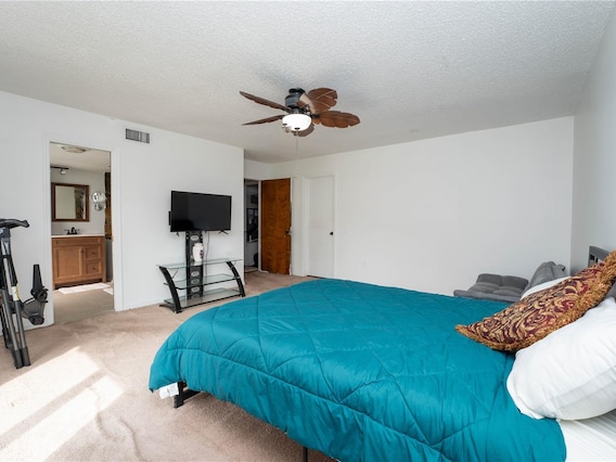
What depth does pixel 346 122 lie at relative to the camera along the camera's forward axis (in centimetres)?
276

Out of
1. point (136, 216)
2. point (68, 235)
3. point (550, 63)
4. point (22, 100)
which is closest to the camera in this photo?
point (550, 63)

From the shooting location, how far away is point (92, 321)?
143 inches

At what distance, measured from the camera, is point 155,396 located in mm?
2139

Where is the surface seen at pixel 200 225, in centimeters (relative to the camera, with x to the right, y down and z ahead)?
(-161, -9, 467)

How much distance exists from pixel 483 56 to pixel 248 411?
2823mm

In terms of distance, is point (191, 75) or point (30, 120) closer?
point (191, 75)

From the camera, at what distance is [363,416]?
46.5 inches

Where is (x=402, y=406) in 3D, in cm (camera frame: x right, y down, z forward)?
(35, 63, 110)

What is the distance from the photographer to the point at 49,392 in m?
2.22

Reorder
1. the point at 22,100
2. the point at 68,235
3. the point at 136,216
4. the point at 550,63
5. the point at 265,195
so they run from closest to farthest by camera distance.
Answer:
the point at 550,63, the point at 22,100, the point at 136,216, the point at 68,235, the point at 265,195

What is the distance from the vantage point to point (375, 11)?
5.90ft

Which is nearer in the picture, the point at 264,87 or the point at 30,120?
the point at 264,87

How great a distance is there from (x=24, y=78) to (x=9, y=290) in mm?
1866

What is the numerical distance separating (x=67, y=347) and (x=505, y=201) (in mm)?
5126

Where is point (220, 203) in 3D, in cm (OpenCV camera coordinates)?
(-137, -44, 491)

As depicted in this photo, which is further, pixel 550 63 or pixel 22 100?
pixel 22 100

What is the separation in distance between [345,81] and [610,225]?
217cm

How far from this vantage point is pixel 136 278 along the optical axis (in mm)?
4200

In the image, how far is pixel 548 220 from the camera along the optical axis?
364 centimetres

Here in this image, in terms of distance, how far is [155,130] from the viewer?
4294 millimetres

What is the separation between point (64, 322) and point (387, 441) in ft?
13.0

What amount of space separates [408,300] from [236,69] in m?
2.28
